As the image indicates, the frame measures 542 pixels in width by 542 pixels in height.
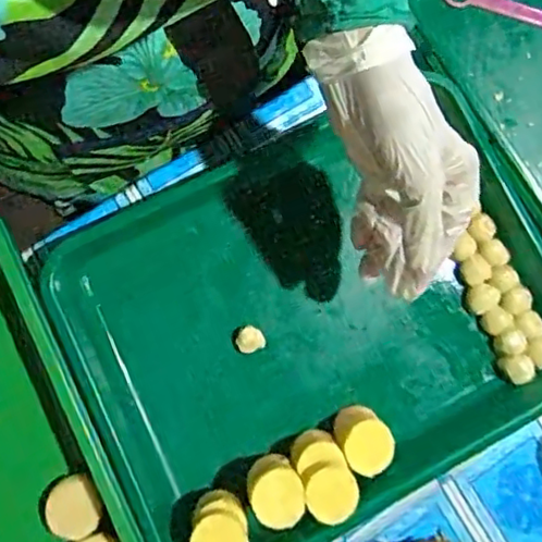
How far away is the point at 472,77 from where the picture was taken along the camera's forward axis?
1.804 feet

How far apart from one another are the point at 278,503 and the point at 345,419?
8.0 centimetres

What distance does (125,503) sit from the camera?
487 millimetres

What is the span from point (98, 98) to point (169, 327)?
0.770 ft

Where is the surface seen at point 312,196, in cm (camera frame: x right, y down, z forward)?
(3.6, -6.7, 53.8)

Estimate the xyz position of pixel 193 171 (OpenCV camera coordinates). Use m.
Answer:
(-0.064, -0.087, 0.527)

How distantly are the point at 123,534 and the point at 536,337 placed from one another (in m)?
0.335

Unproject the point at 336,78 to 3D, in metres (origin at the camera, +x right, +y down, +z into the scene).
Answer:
(0.038, -0.112, 0.352)

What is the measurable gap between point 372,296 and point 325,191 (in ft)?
0.307

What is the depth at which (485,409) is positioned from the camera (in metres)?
0.541

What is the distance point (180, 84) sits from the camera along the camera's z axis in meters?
0.353

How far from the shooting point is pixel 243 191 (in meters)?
0.537

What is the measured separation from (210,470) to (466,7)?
442 millimetres

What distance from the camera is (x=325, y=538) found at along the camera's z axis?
21.26 inches

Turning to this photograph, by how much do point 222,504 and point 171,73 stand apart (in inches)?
12.04

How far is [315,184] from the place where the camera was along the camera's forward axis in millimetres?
537

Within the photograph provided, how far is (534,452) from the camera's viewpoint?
0.558m

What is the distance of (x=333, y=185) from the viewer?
0.537 m
